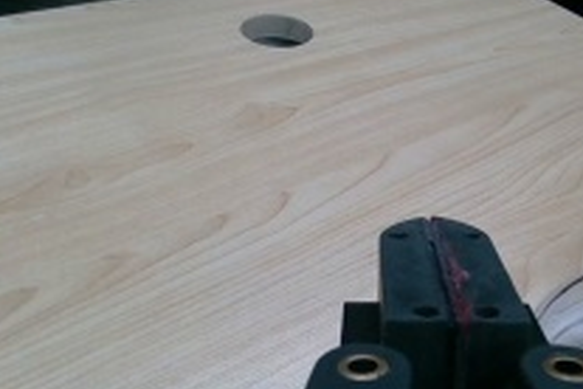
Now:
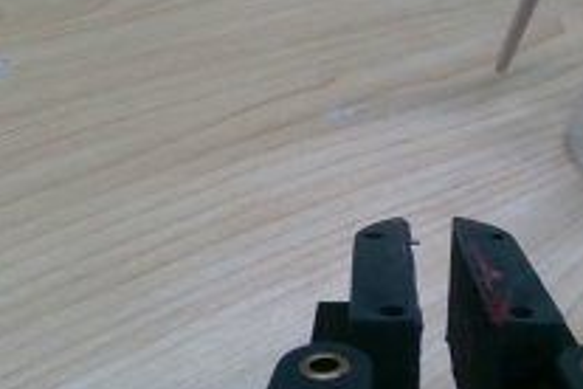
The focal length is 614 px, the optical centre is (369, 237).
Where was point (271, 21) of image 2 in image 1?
[80, 370]
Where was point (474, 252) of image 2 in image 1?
on the gripper
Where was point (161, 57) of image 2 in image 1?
out of view
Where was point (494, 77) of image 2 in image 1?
out of view
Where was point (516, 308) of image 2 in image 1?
on the gripper
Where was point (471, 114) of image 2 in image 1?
out of view
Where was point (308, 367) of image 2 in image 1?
on the gripper
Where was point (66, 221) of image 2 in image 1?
out of view
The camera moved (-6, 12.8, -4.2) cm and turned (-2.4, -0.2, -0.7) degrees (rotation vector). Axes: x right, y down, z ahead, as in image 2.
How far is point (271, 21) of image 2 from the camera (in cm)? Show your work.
Match in image 1: (80, 370)
Lens distortion: small
Without the rotation = (80, 370) rotated by (2.4, 0.2, 0.7) degrees = (83, 340)
Disparity in y = 340 - 21 = 319 px
Pixels from centre = 340 - 237 = 103 px
Depth = (focal length * move down - pixels from centre * move ahead) / disparity = (614 * 12.8 - 103 * (-4.2)) / 319 = (7859.2 - (-432.6)) / 319 = 8291.8 / 319 = 26.0 cm
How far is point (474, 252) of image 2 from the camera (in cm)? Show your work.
Match in image 1: it moves with the camera, so can't triangulate
Estimated depth ≈ 9.3 cm
